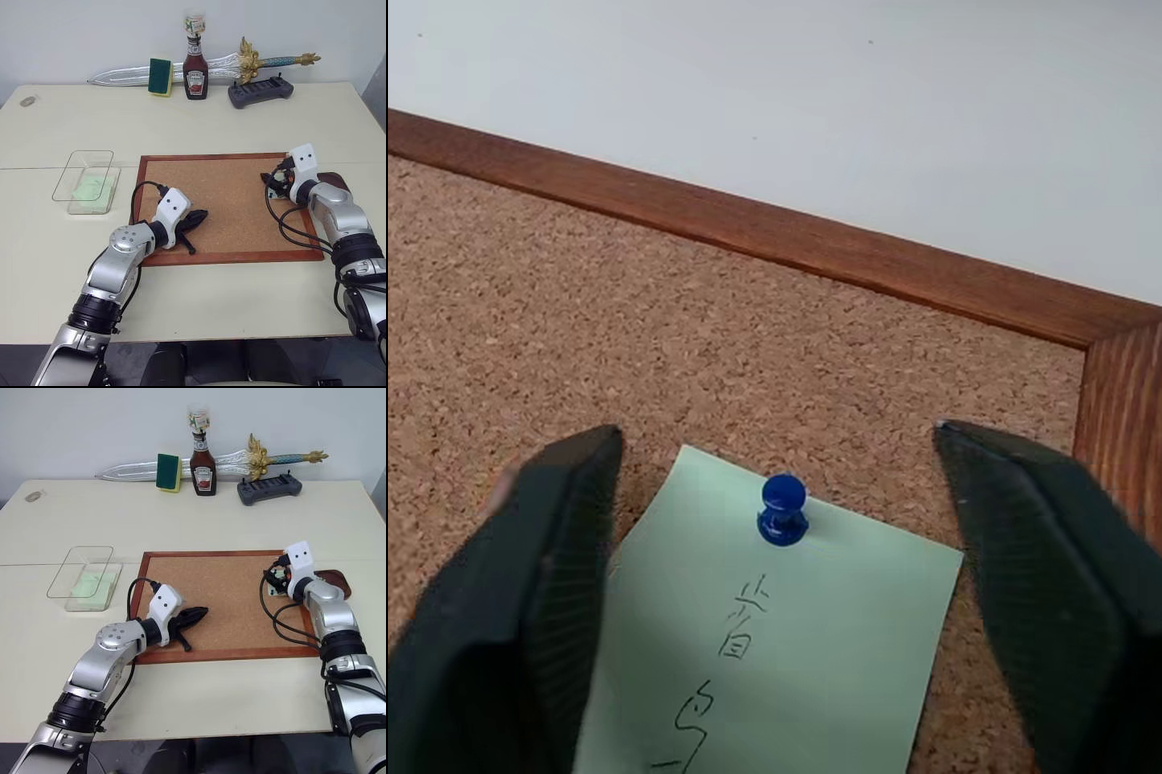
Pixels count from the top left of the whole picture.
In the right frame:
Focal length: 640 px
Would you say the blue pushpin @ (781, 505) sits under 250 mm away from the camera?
Yes.

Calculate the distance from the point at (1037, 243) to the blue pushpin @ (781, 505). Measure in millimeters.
113 mm.

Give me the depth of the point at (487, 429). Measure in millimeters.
115 mm.

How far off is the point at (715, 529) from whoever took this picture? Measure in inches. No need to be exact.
4 in.

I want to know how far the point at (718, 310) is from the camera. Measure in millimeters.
139 mm.

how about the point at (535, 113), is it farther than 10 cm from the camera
Yes.

